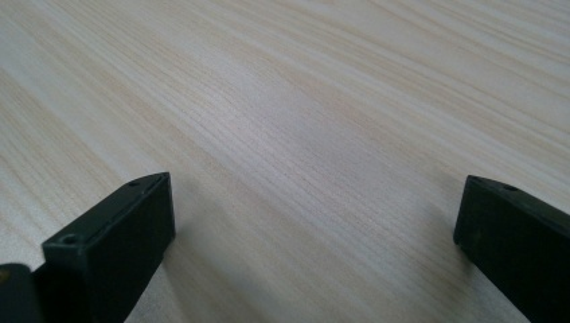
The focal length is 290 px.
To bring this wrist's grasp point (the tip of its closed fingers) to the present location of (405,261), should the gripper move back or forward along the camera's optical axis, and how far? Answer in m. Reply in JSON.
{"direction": "back", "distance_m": 0.019}

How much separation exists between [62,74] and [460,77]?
177 mm

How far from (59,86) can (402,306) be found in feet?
0.519

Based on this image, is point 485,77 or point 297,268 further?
point 485,77

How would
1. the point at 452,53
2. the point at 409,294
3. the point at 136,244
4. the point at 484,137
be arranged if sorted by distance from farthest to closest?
the point at 452,53, the point at 484,137, the point at 409,294, the point at 136,244

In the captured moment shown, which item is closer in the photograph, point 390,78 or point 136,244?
point 136,244

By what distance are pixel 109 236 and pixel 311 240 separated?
61 mm

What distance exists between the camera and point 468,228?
7.9cm

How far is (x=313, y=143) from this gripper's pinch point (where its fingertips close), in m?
0.014

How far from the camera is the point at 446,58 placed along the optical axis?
0.437 feet

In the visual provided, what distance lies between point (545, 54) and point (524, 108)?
36mm

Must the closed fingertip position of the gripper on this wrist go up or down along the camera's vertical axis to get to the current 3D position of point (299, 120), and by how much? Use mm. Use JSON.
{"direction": "up", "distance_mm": 23}

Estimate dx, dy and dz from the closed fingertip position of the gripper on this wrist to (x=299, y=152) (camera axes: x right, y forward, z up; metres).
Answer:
(-0.003, -0.001, 0.010)

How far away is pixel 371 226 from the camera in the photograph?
98mm

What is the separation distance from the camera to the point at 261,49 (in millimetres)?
136

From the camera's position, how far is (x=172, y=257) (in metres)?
0.094

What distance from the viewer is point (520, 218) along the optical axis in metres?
0.064

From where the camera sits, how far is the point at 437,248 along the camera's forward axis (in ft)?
0.311

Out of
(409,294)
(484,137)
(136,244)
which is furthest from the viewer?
(484,137)

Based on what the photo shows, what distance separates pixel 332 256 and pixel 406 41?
0.352 feet

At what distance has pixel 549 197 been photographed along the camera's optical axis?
4.05 inches

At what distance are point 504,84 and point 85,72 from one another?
0.185 m

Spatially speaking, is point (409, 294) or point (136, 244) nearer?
point (136, 244)

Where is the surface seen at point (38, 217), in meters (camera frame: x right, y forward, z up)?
(-0.085, 0.100, -0.019)

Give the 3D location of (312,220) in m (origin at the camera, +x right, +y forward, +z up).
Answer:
(0.009, 0.099, -0.020)

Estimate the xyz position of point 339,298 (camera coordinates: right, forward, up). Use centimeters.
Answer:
(1.7, 8.8, -4.1)

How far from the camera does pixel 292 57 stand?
0.133 metres
